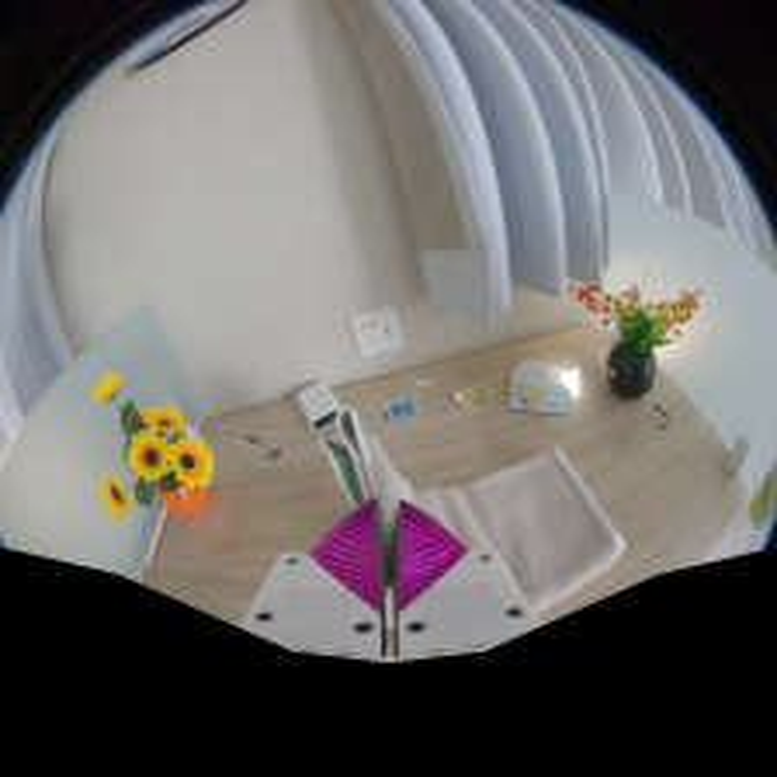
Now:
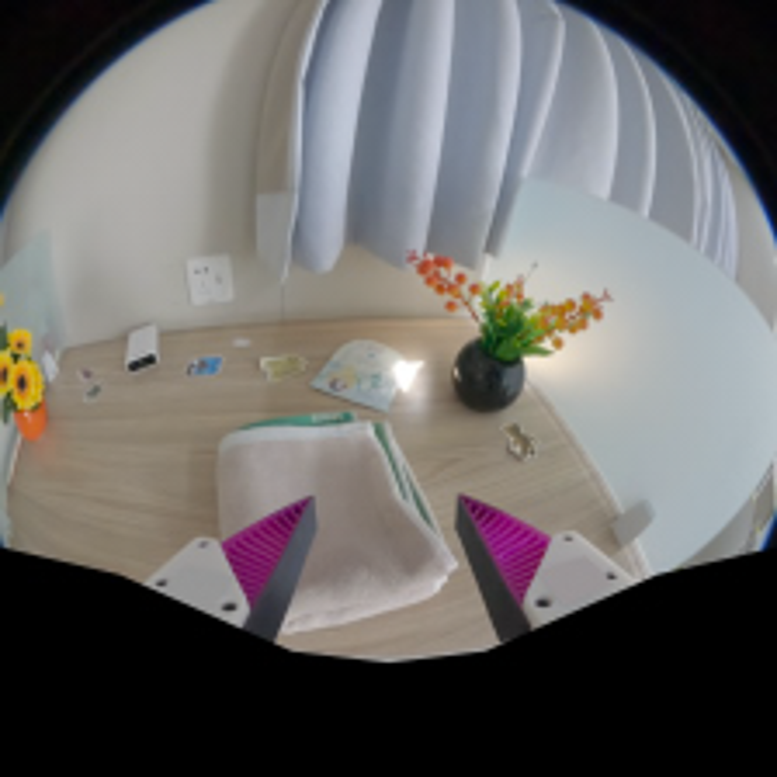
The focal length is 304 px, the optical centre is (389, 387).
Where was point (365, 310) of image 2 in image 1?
[515, 334]
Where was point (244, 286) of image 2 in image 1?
[411, 332]
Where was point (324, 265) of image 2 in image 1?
[504, 305]
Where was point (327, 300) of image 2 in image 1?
[485, 332]
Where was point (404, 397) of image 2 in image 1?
[578, 400]
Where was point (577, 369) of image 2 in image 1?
[686, 348]
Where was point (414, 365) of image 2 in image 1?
[574, 373]
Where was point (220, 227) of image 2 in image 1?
[379, 283]
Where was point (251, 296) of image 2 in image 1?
[419, 341]
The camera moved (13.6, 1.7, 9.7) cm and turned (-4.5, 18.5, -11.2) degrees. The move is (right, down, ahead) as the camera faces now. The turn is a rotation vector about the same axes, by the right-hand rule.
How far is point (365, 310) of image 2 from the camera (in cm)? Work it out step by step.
Match in image 1: (515, 334)
Lens distortion: too large to triangulate
Estimated depth ≈ 57.2 cm
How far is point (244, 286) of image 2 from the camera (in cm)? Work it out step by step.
Match in image 1: (411, 332)
Lens distortion: too large to triangulate
Estimated depth ≈ 47.1 cm
